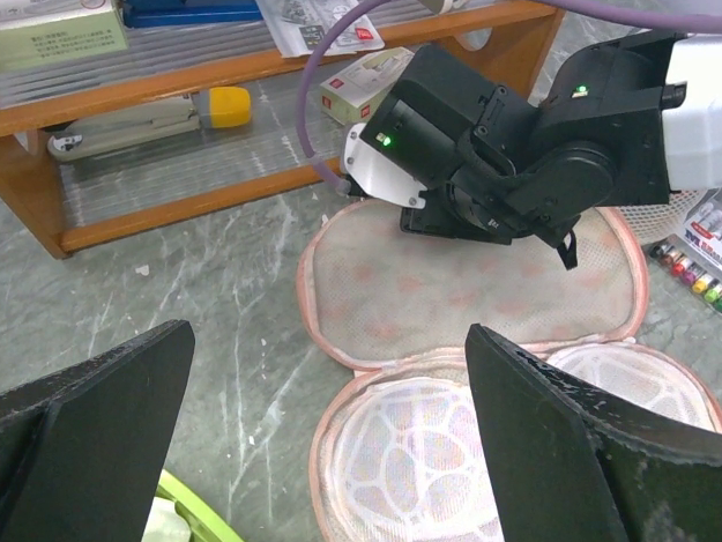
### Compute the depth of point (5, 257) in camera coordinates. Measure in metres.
0.454

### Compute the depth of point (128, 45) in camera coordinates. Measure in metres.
0.381

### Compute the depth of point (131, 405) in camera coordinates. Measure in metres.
0.107

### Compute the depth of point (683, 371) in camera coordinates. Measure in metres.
0.407

